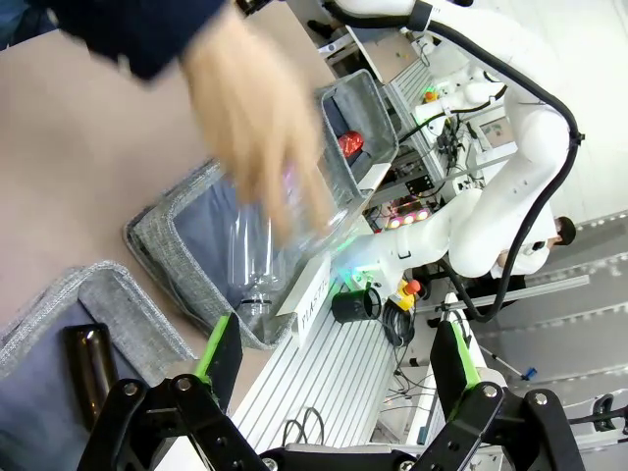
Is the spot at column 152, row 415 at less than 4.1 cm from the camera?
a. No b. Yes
a

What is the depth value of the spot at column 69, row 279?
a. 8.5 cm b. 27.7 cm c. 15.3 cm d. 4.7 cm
b

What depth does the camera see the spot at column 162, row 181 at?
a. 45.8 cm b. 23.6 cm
a

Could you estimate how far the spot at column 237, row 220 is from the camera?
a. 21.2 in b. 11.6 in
a

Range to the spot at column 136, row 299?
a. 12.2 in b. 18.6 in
a

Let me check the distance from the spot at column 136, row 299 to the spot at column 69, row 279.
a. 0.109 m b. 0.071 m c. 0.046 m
b

